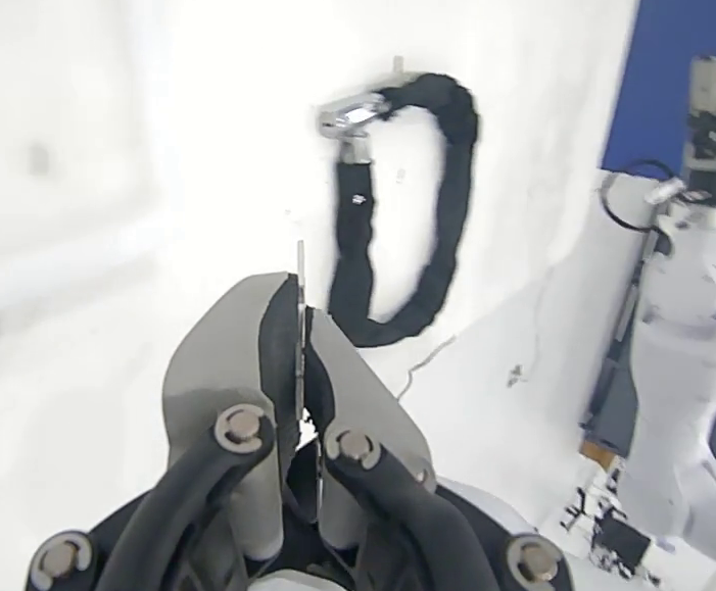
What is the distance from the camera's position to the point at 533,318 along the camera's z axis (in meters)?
2.806

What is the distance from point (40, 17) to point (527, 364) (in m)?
3.096

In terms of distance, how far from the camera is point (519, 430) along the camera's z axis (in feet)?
10.908

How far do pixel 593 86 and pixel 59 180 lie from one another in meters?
0.671

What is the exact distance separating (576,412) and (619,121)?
3904 mm

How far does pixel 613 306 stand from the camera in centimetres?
418.6

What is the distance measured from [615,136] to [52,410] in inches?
48.45

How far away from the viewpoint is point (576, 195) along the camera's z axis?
74.9 centimetres

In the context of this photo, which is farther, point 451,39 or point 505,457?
point 505,457

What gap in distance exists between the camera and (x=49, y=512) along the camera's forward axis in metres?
0.237

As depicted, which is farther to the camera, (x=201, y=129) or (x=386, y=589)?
(x=201, y=129)

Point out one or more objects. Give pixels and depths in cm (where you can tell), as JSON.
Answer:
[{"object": "lock", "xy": [415, 209], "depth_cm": 42.9}, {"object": "thin metal key", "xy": [302, 307]}]

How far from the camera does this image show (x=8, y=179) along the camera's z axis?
6.37 inches

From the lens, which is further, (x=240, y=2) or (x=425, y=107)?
(x=425, y=107)

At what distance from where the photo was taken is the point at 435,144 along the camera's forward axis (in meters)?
0.421

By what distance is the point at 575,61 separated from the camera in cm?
59.0

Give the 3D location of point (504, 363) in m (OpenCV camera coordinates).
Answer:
(0.772, 0.365, 2.671)

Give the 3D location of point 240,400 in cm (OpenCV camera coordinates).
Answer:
(-2.4, 2.2, 9.8)
